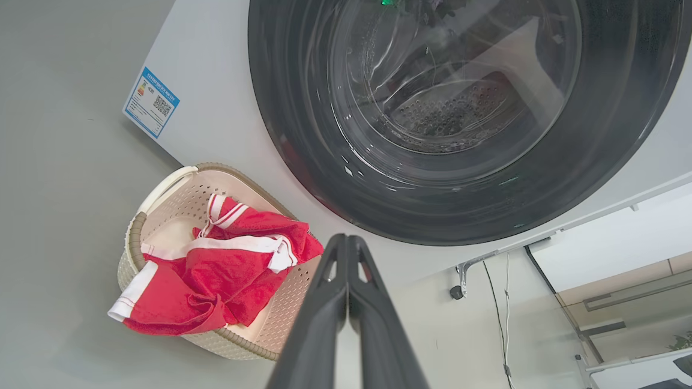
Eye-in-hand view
distance from camera to point (103,69): 54.8 cm
point (469,292)/point (593,142) farther from lens: point (469,292)
viewer distance to point (272,241): 43.2 cm
